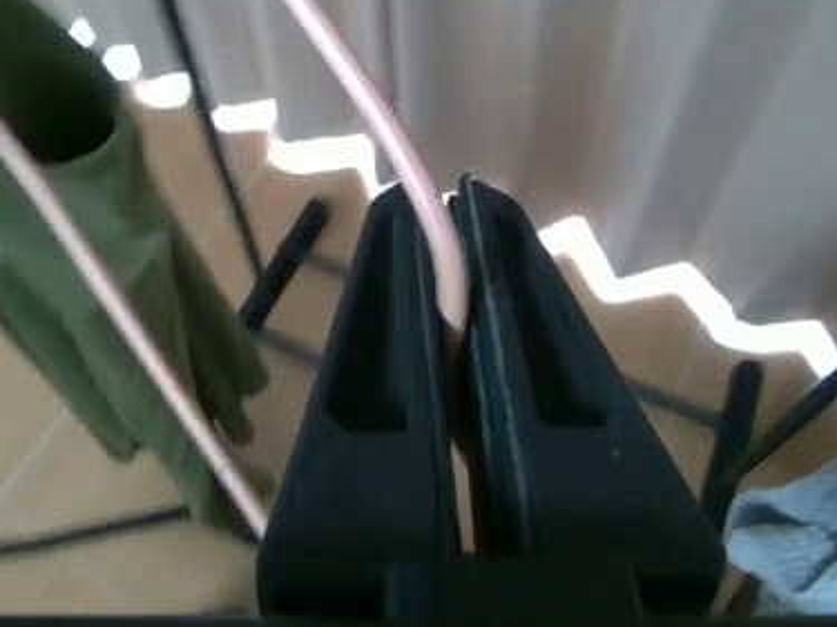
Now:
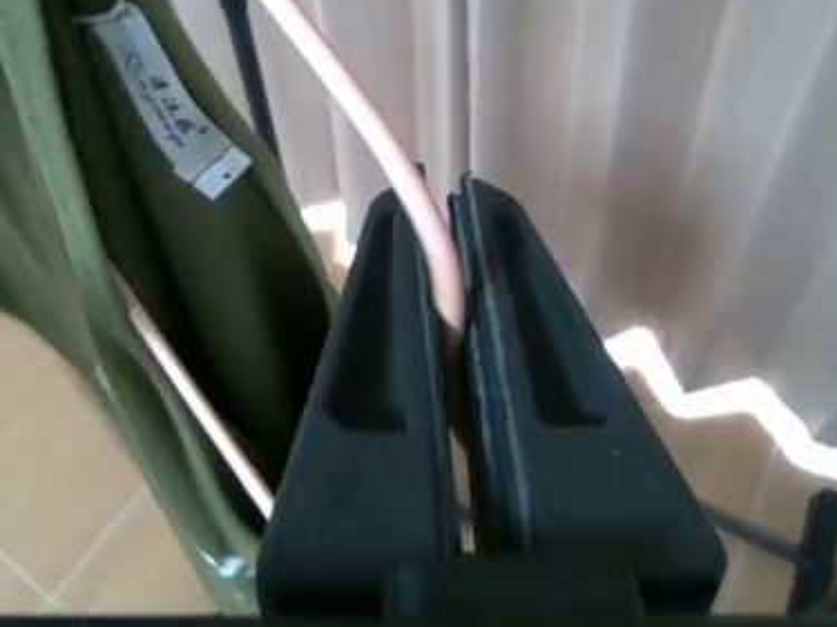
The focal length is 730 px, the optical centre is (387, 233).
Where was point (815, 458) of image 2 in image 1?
[738, 335]
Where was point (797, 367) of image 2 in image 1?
[722, 252]
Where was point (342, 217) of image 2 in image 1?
[272, 117]
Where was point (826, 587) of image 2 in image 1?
[744, 447]
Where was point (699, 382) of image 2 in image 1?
[631, 268]
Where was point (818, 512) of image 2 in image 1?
[738, 382]
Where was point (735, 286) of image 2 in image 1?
[661, 172]
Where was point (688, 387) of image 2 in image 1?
[620, 272]
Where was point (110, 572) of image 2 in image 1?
[48, 477]
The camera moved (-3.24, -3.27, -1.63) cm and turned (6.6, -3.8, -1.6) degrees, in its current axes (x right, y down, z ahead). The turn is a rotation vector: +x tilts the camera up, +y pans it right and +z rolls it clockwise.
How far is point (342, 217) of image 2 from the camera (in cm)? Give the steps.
Same point in image 1: (272, 117)
Lens distortion: small
Corrected for the turn = (272, 117) rotated by (-6.6, 3.8, 1.6) degrees = (324, 200)
Disparity in x = 324 - 342 = -18 px
Pixels from centre = 324 - 387 = -63 px
Depth = (focal length * move right - pixels from centre * move ahead) / disparity = (730 * (-3.24) - (-63) * (-1.63)) / (-18) = (-2365.2 - 102.69) / (-18) = -2467.89 / (-18) = 137.1 cm
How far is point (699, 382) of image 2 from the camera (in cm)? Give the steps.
Same point in image 1: (631, 268)
Lens distortion: small
Corrected for the turn = (631, 268) rotated by (-6.6, 3.8, 1.6) degrees = (687, 363)
Disparity in y = 363 - 382 = -19 px
Pixels from centre = 363 - 233 = 130 px
Depth = (focal length * move down - pixels from centre * move ahead) / disparity = (730 * (-3.27) - 130 * (-1.63)) / (-19) = (-2387.1 - (-211.9)) / (-19) = -2175.2 / (-19) = 114.5 cm
